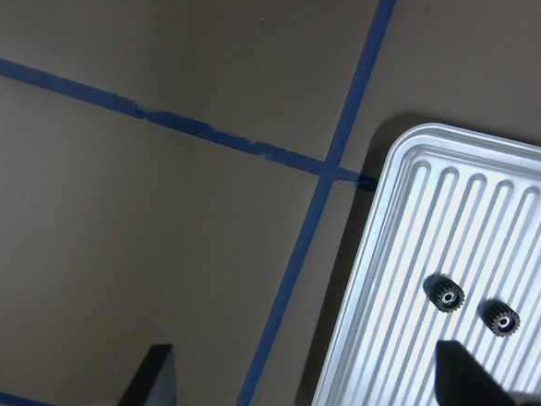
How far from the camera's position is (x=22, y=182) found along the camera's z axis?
281mm

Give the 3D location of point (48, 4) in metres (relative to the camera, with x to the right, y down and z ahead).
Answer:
(-0.132, -0.119, 0.252)

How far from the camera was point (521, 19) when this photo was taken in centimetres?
26.1

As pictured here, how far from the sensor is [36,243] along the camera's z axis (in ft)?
0.961

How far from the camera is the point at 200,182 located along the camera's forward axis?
28.4 cm

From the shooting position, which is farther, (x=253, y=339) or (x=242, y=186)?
(x=253, y=339)

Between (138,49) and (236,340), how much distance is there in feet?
0.695

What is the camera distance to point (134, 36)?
0.847 feet

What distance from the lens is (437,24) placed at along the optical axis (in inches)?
10.27

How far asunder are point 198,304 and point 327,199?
11.9cm

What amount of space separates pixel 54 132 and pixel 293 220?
16.5 centimetres

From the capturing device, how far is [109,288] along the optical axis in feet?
0.996

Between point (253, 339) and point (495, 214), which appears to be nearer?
point (495, 214)

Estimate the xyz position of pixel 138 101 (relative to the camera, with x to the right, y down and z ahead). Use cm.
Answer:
(-8.3, -6.4, 26.9)

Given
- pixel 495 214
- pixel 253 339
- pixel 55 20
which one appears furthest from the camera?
pixel 253 339

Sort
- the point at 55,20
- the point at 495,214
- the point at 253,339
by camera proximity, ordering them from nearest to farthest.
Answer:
1. the point at 55,20
2. the point at 495,214
3. the point at 253,339

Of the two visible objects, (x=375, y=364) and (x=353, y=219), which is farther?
(x=375, y=364)

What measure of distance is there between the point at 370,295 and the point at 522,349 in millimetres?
129

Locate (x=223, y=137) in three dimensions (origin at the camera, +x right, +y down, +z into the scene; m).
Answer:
(-0.030, -0.042, 0.276)

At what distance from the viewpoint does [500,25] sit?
0.262 metres

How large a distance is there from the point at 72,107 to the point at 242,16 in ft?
0.397

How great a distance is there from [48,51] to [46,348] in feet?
0.686

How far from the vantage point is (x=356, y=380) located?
328 mm
